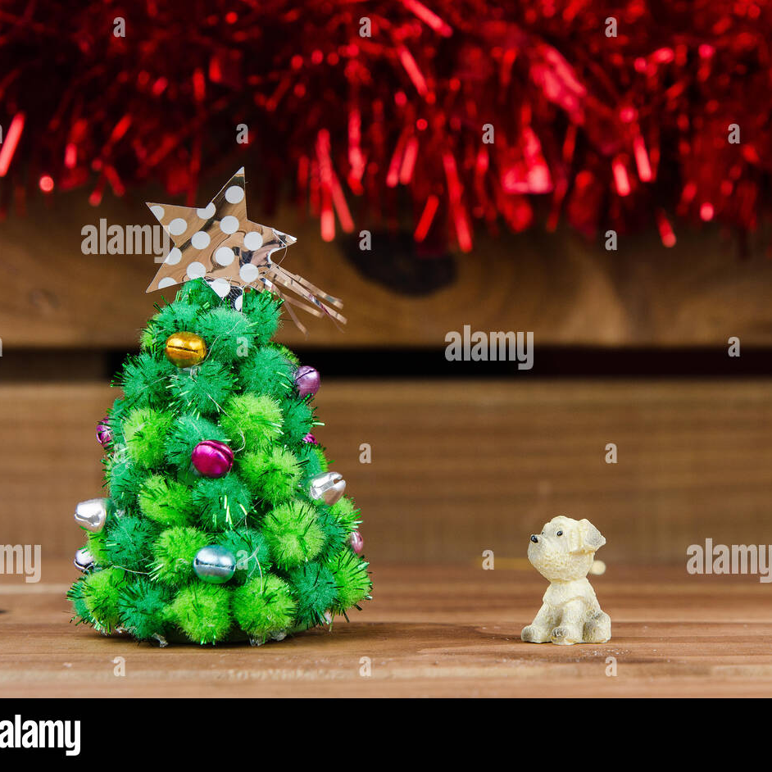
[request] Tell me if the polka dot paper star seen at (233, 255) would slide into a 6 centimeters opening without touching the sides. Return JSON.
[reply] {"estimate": true}
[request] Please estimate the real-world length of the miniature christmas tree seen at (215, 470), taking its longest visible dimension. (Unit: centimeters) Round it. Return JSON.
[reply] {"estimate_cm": 11}
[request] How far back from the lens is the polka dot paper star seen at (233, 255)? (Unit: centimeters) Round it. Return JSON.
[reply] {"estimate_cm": 39}
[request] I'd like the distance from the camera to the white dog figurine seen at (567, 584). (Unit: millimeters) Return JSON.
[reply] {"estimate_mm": 389}
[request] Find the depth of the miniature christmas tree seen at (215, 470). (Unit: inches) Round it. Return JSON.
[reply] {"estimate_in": 15}
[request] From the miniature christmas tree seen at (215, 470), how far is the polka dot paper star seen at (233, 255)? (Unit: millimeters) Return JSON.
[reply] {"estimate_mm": 55}
